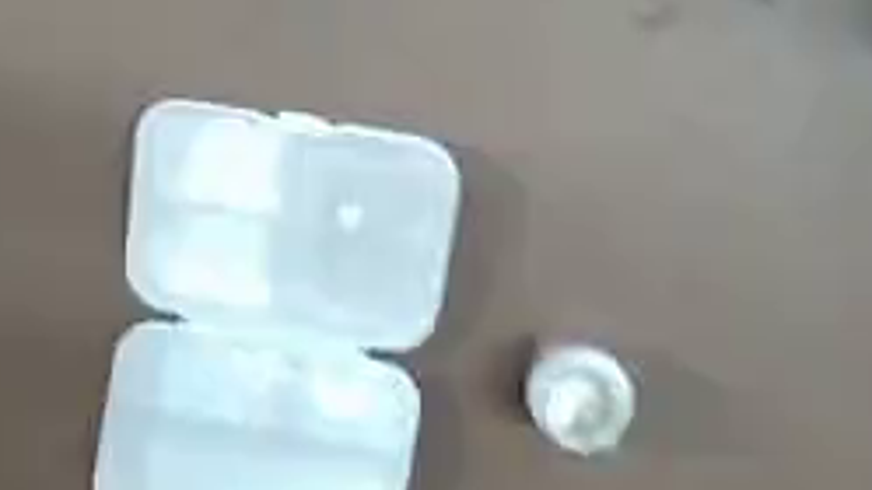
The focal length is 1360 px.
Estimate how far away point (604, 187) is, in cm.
46.4
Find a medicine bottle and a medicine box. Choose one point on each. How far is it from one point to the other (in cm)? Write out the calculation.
Medicine bottle: at (576, 397), depth: about 43.4 cm
Medicine box: at (274, 337), depth: about 47.5 cm
Offset in the image plane: about 9.9 cm
Depth offset = 47.5 - 43.4 = 4.1 cm
Total distance = sqrt(offset in the image plane^2 + depth offset^2) = sqrt(9.9^2 + 4.1^2) = 10.7 cm
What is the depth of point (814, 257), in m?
0.460
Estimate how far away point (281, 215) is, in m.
0.461
